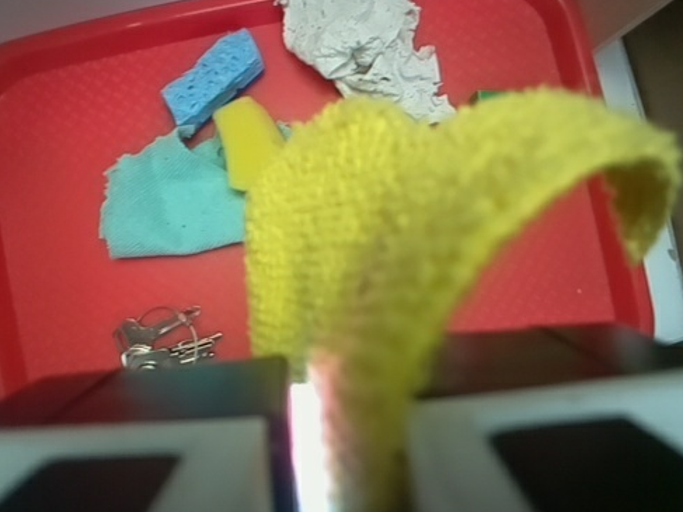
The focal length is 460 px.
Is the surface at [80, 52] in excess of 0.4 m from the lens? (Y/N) N.
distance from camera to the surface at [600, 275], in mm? About 311 mm.
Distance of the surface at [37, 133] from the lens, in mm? About 279 mm.
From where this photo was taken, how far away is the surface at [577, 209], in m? About 0.309 m.
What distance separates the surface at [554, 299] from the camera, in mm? About 308 mm.
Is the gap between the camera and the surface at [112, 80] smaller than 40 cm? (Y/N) Y.
